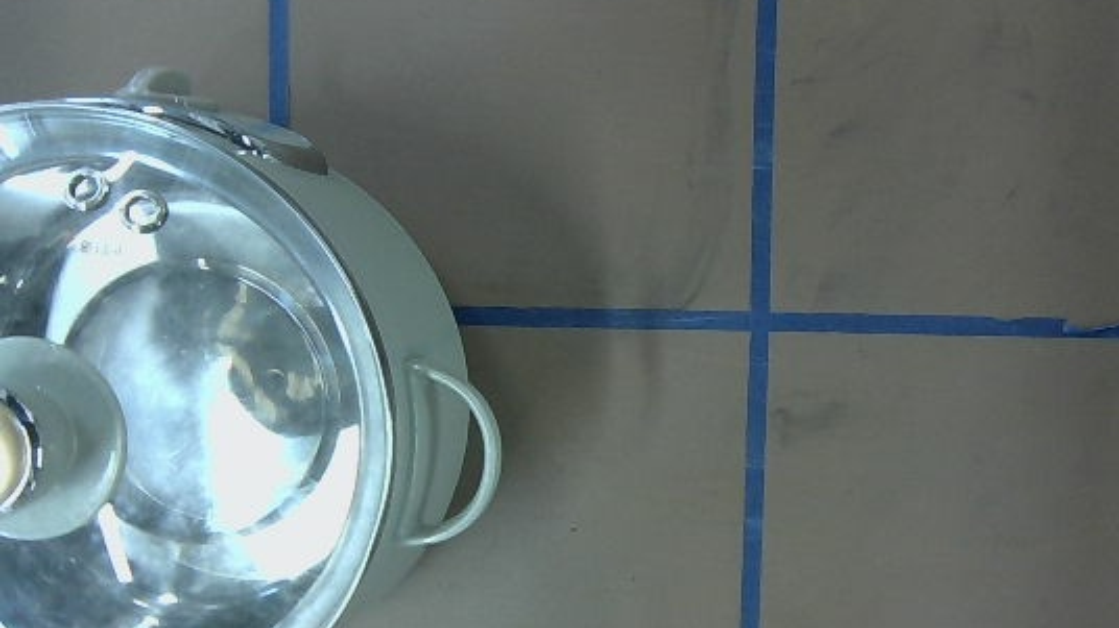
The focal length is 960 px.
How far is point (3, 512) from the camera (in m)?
0.304
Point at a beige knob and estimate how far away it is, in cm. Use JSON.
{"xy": [15, 447], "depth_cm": 30.2}
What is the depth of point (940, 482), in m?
0.493
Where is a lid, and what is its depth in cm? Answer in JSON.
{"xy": [197, 405], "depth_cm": 40.9}
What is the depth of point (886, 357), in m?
0.487
